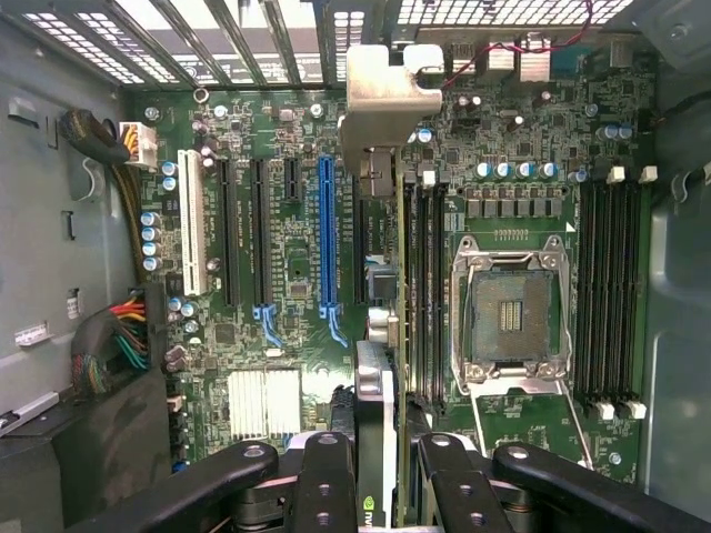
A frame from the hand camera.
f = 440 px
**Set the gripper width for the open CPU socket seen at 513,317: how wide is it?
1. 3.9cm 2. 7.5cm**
2

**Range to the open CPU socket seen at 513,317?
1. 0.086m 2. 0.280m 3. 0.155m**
2

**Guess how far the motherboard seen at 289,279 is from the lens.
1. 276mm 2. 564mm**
1

